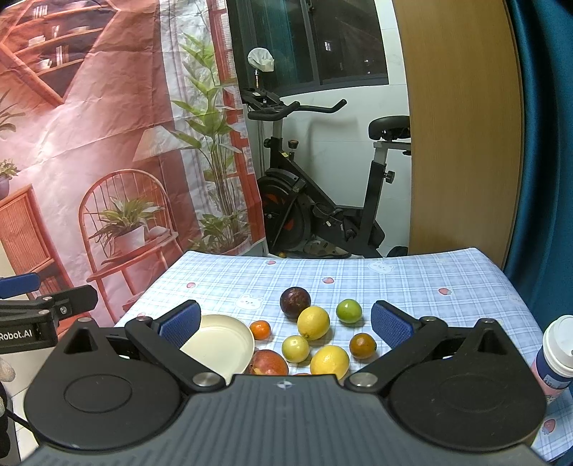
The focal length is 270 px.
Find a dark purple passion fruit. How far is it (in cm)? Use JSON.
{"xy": [294, 303], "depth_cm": 48.8}
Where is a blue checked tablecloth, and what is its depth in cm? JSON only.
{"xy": [412, 287], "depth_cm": 53.0}
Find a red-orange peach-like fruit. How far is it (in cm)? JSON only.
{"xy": [269, 362], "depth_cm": 35.5}
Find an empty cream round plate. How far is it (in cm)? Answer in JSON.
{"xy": [218, 344], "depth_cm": 46.4}
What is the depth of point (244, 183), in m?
1.35
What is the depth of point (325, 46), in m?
1.31
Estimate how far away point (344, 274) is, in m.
0.62
